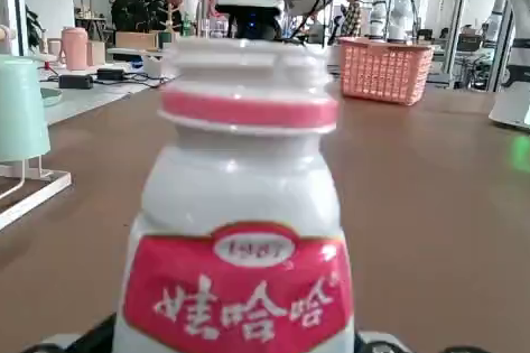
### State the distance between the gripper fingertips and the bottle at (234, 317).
0.076 m

